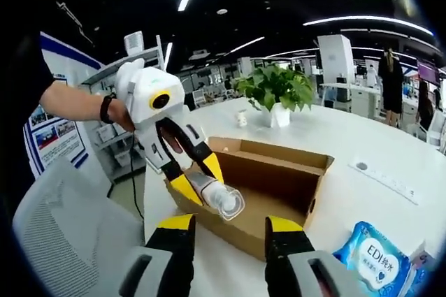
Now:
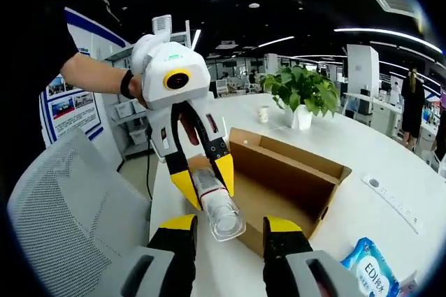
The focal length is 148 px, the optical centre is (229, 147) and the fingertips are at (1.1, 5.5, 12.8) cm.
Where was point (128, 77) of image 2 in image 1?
[106, 103]
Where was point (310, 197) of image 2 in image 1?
[297, 192]
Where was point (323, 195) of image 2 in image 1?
[309, 188]
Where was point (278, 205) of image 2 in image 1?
[266, 205]
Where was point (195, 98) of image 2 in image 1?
[174, 113]
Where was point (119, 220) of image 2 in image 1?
[115, 242]
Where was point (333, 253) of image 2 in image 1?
[330, 242]
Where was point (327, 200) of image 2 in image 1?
[314, 192]
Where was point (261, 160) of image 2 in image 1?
[243, 164]
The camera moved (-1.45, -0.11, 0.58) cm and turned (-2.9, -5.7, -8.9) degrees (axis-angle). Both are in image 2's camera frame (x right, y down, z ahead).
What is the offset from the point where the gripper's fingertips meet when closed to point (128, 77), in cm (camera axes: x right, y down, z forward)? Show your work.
In image 1: (106, 103)
Lens distortion: too large to triangulate
Depth by eye: about 19.0 cm
Right of the camera: about -17.5 cm
Down from the camera: about -12.0 cm
From the fingertips = (right, down, depth) - fingertips = (-17.5, -12.0, 19.0) - (1.1, 5.5, 12.8) = (-18.6, -17.5, 6.2) cm
Between the fingers? no
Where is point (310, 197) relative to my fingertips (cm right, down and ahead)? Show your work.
In image 1: (297, 192)
Lens distortion: too large to triangulate
Depth by eye: about 25.7 cm
Right of the camera: about 16.6 cm
Down from the camera: about 10.3 cm
From the fingertips = (right, down, depth) - fingertips = (16.6, 10.3, 25.7) - (1.1, 5.5, 12.8) = (15.5, 4.8, 12.9) cm
Between the fingers? no
